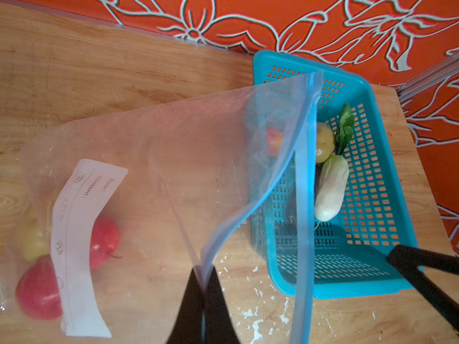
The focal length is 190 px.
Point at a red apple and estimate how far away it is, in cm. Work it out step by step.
Location: (37, 290)
Edges: (15, 294), (57, 285)
Size in the image = √((57 - 15)² + (294 - 285)²) = 43 px
Physical size ≈ 4.4 cm
Depth = focal length × physical size / size in the image = 190 × 4.4 / 43 = 19.4 cm
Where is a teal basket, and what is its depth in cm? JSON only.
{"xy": [356, 239], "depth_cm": 36.4}
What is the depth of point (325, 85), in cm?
39.4
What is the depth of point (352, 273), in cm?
28.3
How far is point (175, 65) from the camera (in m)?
0.411
